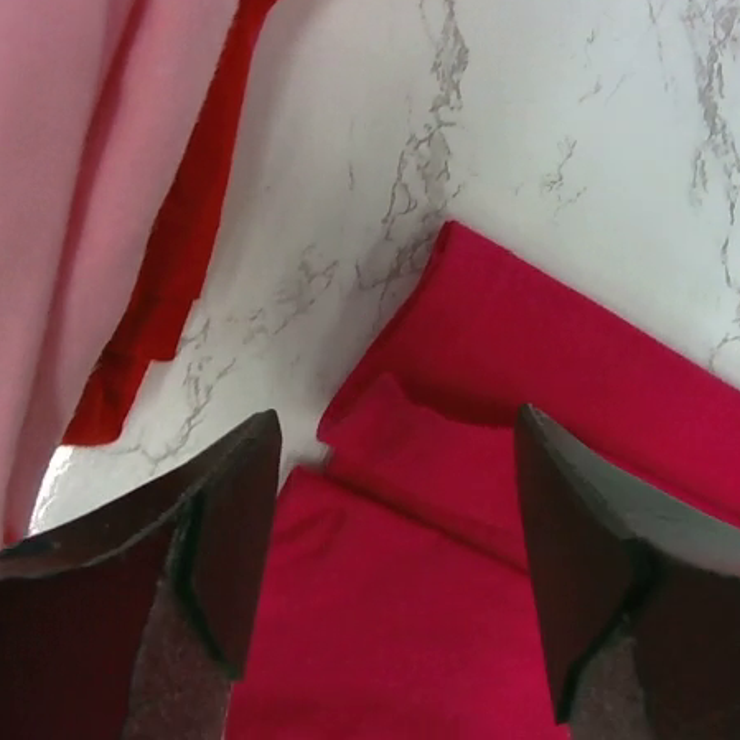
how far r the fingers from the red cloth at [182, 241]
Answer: The red cloth at [182, 241] is located 63 mm from the end effector's fingertips.
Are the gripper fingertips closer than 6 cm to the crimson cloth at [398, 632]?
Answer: no
